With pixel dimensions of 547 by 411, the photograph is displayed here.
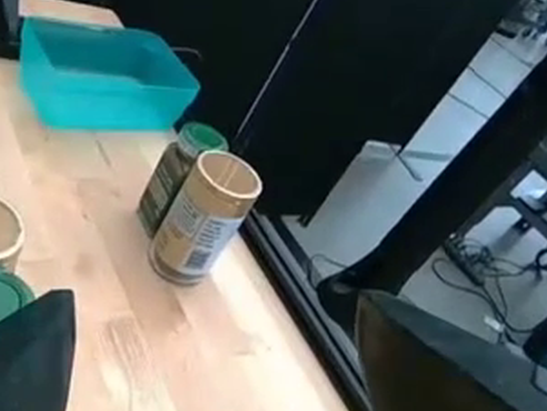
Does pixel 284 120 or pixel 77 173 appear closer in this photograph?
pixel 77 173

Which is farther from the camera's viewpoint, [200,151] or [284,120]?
[284,120]

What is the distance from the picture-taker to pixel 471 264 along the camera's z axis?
2.779 m

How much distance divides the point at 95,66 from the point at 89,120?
0.126 metres

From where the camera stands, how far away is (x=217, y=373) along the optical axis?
1.539 ft

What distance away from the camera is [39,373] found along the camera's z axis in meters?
0.077

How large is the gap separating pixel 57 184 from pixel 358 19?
1.344m

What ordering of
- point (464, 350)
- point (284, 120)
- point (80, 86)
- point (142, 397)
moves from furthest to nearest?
1. point (284, 120)
2. point (80, 86)
3. point (142, 397)
4. point (464, 350)

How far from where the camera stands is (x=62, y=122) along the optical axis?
0.598 m

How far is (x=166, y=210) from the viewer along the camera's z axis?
1.720 feet

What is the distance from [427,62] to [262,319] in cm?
163.5

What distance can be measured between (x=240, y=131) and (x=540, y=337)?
1419 millimetres

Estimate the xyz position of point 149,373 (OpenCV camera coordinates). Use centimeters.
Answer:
(-9.3, 12.7, 43.5)

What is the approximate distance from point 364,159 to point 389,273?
118.5 cm

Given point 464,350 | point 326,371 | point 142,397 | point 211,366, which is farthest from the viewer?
point 326,371

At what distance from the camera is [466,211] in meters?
1.807

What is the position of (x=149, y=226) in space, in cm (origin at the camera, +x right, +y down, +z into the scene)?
(-11.6, 2.0, 54.1)

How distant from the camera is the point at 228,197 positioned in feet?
1.517

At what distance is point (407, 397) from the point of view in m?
0.091

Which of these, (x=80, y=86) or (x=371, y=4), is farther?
(x=371, y=4)

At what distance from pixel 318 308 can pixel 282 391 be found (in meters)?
0.101

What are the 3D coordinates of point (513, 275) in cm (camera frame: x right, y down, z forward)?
(104.1, 31.3, 286.6)

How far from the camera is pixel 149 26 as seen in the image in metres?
1.453
